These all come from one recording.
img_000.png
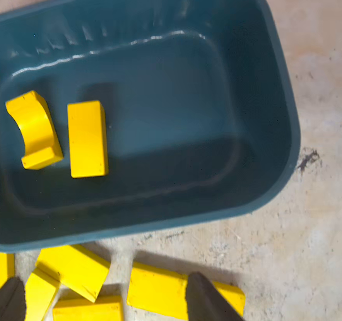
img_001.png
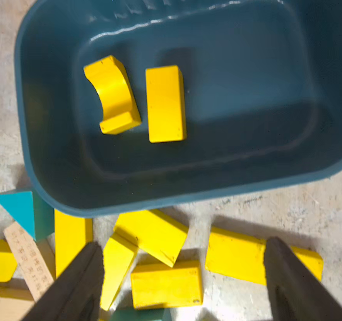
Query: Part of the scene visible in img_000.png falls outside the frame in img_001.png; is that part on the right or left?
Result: Right.
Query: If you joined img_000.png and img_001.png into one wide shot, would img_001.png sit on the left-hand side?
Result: Yes.
